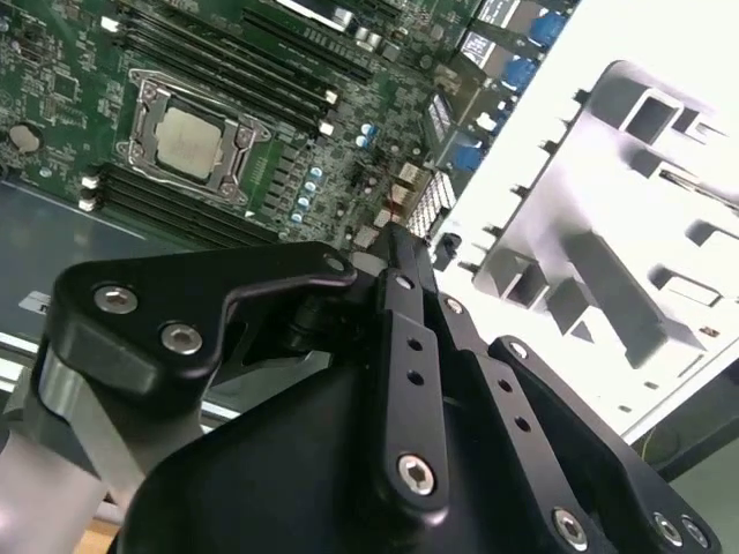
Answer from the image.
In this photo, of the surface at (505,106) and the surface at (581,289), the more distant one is the surface at (581,289).
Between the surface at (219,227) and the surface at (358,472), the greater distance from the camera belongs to the surface at (219,227).
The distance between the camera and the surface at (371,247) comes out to 16.0 centimetres.
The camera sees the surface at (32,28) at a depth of 29.9 centimetres.
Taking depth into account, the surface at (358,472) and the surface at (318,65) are 29.2 centimetres apart.
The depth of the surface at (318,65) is 30.4 centimetres.
